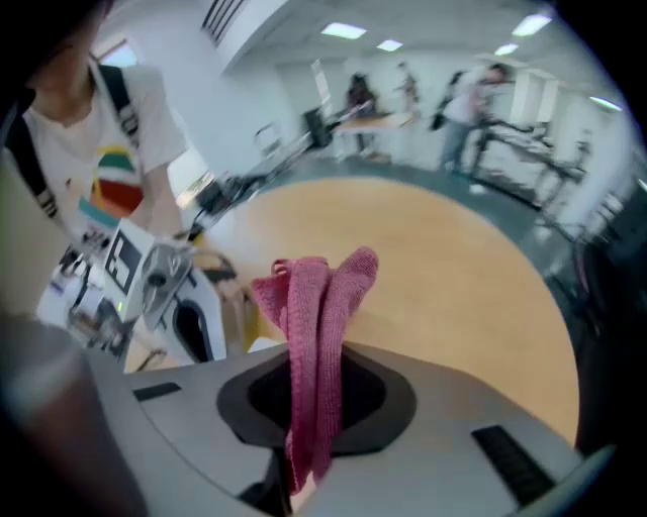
distance from camera to point <358, 281>?
Answer:
4.1 in
distance from camera to point <417, 269>?
Answer:
6.1 in
distance from camera to point <219, 326>?
Answer:
4.4 in
distance from camera to point <319, 224>?
Answer:
9.7 in
